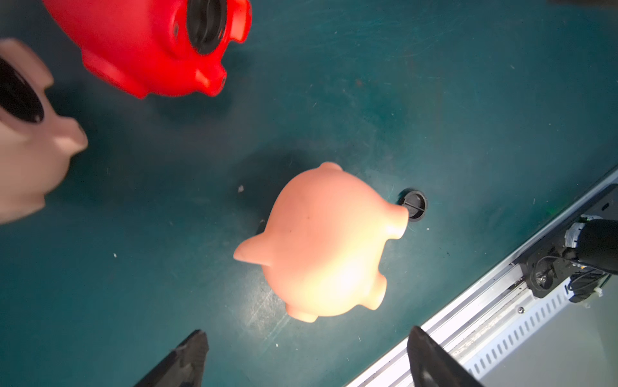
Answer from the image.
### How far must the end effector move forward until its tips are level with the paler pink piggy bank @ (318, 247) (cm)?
5.4 centimeters

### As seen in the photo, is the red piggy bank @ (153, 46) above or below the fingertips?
above

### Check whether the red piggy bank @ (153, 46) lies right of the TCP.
no

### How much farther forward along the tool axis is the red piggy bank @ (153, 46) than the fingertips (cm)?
8.7 centimeters

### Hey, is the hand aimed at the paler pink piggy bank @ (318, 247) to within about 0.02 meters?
yes

